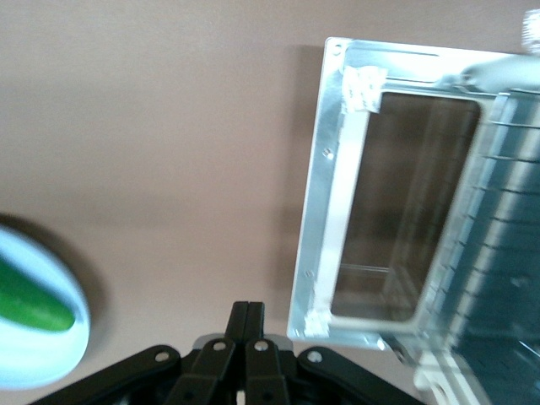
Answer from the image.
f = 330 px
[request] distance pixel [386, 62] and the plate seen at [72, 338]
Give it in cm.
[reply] 43.4 cm
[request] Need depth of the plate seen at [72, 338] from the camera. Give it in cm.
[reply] 37.5 cm
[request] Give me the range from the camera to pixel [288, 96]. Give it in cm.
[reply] 28.2 cm
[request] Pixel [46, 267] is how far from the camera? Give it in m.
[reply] 0.344 m
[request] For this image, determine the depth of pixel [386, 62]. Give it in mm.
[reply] 232 mm
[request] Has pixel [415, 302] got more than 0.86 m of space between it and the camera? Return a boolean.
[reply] False
